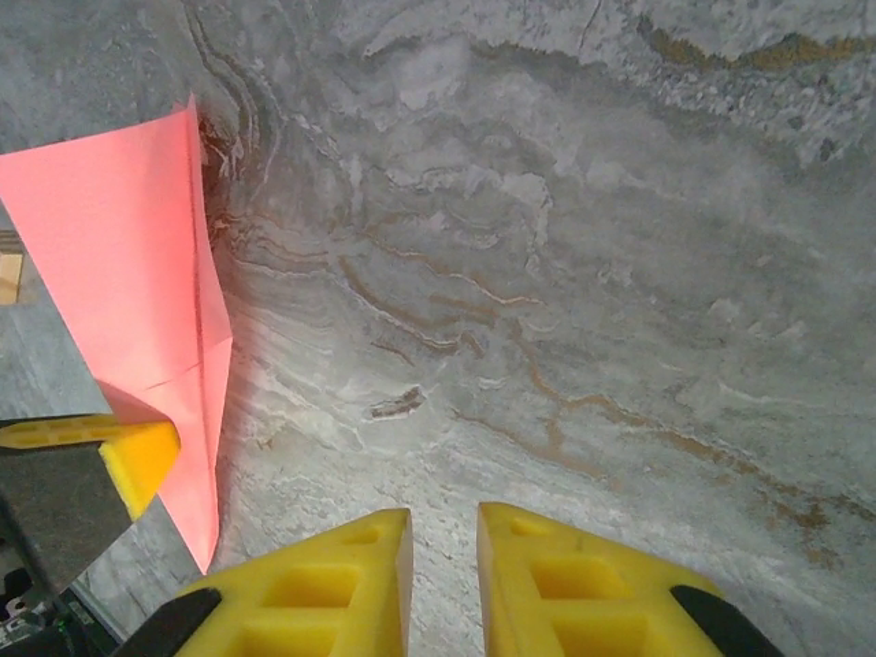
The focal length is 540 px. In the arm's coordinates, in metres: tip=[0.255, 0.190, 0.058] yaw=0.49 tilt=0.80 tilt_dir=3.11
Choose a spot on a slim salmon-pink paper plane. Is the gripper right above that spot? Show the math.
Slim salmon-pink paper plane: pixel (104, 208)
Where the gripper would land: (568, 465)
Gap right in the picture ≈ -0.165 m
Gap up in the picture ≈ 0.075 m
Picture right, in the arm's axes = (cos(yaw), sin(yaw)) = (cos(0.49), sin(0.49)) = (0.882, 0.471)
Picture up, in the arm's axes = (-sin(yaw), cos(yaw)) = (-0.471, 0.882)
Move = gap right * picture right + gap up * picture up = -0.165 * (0.882, 0.471) + 0.075 * (-0.471, 0.882) = (-0.181, -0.012) m
New position = tip + move = (0.255, 0.190) + (-0.181, -0.012) = (0.074, 0.178) m
Distance to move = sqrt((-0.181)^2 + (-0.012)^2) = 0.181 m
Lined up (within 0.02 m)? 0.181 >= 0.02, so no
